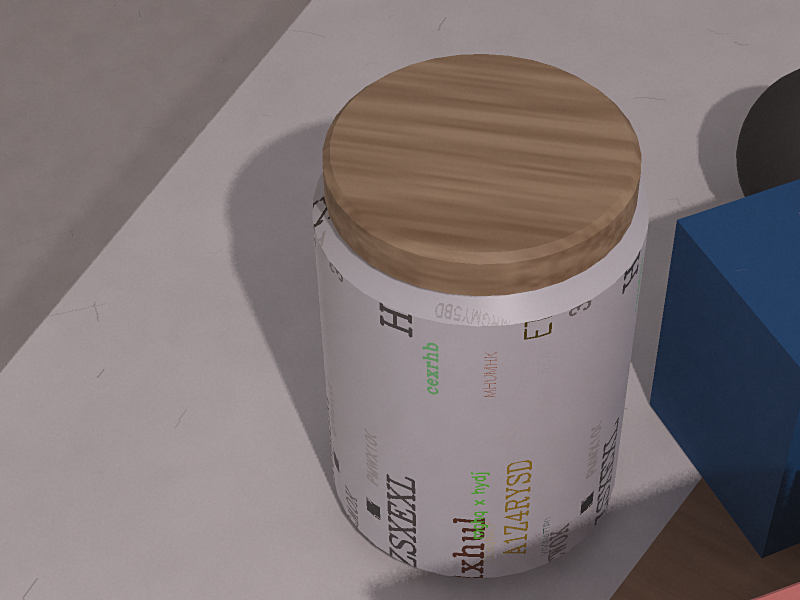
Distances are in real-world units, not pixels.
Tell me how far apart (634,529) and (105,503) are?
0.546ft

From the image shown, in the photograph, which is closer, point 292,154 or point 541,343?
point 541,343

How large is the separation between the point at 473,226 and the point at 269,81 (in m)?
0.28

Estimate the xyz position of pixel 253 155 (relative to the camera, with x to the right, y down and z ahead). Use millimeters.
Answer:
(-57, -56, 611)

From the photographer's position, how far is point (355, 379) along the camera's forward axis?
426 mm

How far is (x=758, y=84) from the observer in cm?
63.6

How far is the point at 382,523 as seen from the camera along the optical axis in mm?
464

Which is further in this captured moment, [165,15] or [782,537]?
[165,15]

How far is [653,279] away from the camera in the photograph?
0.56m

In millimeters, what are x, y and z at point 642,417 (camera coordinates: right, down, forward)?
(80, 39, 516)

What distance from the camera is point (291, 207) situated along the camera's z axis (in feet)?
1.94

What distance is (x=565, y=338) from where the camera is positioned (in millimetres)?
398

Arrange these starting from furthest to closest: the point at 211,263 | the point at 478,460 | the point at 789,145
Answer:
the point at 211,263 → the point at 789,145 → the point at 478,460

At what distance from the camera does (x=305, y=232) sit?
22.85 inches

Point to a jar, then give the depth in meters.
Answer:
[478, 308], 0.387 meters

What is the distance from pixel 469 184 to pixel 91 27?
1.70m

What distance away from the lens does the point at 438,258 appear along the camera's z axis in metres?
0.38

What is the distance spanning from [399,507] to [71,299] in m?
0.17
